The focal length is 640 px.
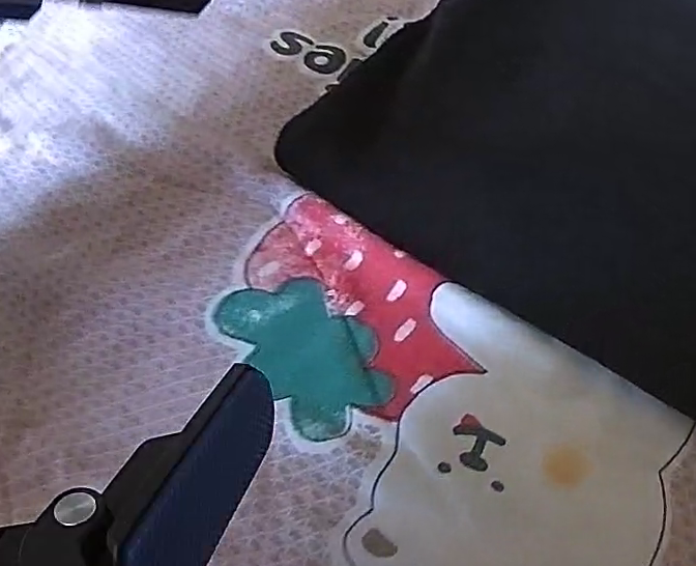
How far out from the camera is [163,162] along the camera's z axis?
230 millimetres

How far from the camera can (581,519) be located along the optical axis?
151 millimetres

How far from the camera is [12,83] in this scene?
267mm

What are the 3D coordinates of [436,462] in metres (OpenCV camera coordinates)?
(0.022, 0.048, 0.165)

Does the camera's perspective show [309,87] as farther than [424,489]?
Yes

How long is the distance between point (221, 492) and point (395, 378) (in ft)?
0.295

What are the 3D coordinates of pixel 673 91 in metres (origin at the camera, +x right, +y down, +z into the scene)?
(0.128, -0.076, 0.221)

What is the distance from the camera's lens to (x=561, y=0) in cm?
24.0

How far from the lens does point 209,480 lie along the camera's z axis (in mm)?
95

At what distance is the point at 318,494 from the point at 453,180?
10.8cm

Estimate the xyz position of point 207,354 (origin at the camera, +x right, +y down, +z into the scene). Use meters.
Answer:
(-0.043, 0.022, 0.188)

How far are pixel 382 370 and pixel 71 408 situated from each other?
9.6cm

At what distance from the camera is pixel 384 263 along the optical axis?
0.204 meters

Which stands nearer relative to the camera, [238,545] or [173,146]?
[238,545]

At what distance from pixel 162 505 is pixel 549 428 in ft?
0.389

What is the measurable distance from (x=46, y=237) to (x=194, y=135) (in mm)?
70

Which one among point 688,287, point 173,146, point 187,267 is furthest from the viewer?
point 173,146

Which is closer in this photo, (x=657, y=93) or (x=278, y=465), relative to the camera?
(x=278, y=465)

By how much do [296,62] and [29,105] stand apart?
126 millimetres

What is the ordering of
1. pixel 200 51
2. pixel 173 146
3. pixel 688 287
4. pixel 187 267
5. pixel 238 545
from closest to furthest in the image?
pixel 238 545
pixel 688 287
pixel 187 267
pixel 173 146
pixel 200 51

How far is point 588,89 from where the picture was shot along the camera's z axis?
0.732ft

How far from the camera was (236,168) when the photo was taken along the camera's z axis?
0.228 m

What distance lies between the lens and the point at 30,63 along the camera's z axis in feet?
0.904
